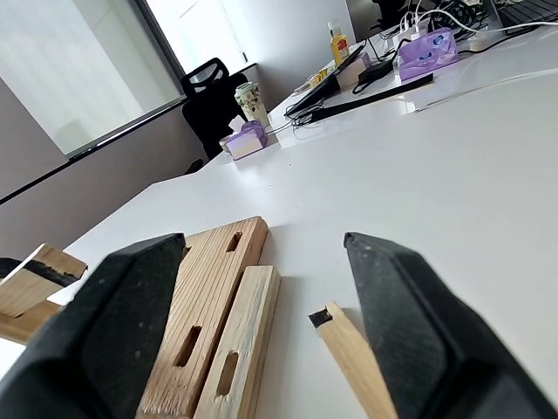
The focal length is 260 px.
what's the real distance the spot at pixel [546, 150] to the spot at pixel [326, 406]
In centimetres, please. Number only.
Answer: 30.4
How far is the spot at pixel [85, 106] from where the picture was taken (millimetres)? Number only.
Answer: 1491
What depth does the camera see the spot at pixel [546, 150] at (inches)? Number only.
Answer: 9.8
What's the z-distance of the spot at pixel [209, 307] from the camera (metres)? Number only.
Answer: 0.254
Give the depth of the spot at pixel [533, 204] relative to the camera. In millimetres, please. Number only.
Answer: 209
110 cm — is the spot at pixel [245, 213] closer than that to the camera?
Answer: yep
